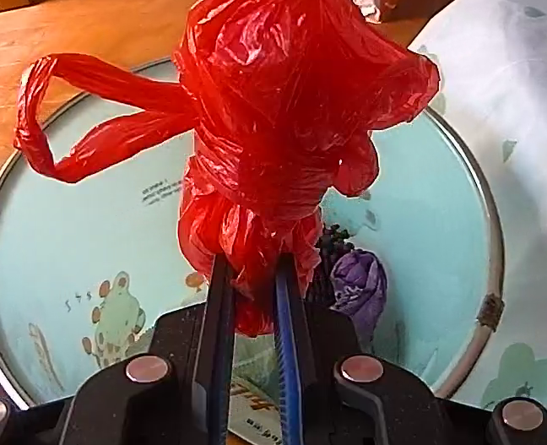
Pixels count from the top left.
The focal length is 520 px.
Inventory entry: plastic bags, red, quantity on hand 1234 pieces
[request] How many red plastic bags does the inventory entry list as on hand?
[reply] The entry lists 1234 pieces on hand.
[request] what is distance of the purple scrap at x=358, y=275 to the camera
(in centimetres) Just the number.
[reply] 30.8
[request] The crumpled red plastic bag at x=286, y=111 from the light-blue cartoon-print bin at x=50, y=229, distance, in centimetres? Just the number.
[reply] 19.3
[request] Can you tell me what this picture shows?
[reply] A dark gripper holds a crumpled red plastic bag over a round, pale blue-green container with cartoon prints, with a crumpled purple item and something dark beneath it.
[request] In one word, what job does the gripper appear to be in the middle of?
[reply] Tidying
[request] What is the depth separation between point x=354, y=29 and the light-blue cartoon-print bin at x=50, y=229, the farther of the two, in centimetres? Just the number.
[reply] 14.8
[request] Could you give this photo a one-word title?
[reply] Cleanup
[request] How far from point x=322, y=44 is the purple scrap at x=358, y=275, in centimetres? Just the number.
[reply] 22.5
